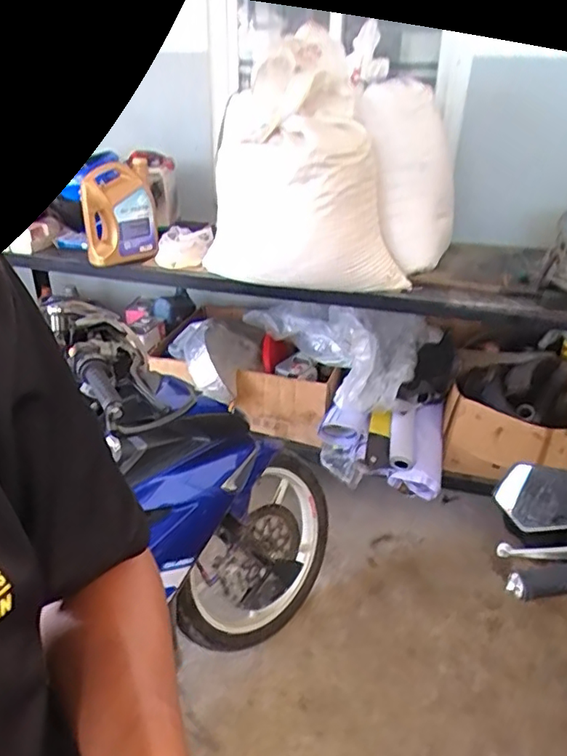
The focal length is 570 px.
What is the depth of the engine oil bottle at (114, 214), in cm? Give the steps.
Opposite edges: (118, 161), (118, 265)
Real size ≈ 33.3 cm
Apparent size = 265 - 161 = 104 px
Distance = focal length * real size / apparent size = 570 * 33.3 / 104 = 182.5 cm
